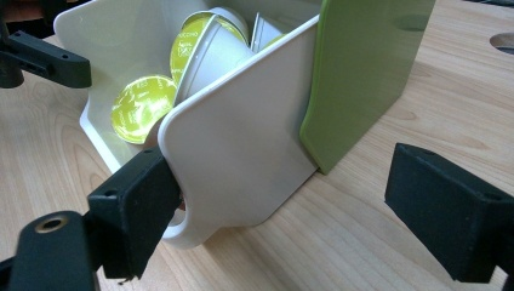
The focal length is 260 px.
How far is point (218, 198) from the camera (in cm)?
10.2
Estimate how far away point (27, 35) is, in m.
0.156
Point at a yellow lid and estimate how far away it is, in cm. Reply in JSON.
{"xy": [144, 100], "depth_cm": 17.9}
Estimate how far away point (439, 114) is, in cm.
21.6
